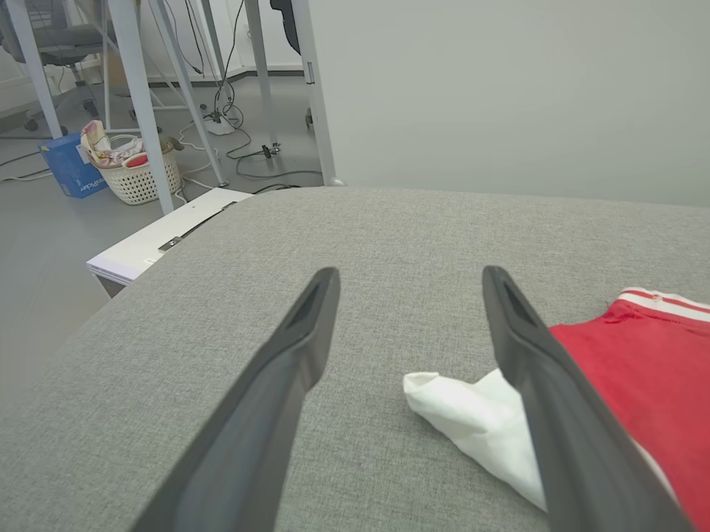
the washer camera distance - Not in frame
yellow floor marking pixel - Yellow floor marking not visible
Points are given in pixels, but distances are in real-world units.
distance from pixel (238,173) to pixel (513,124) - 3.8 ft
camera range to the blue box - 4.4 ft
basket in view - Yes
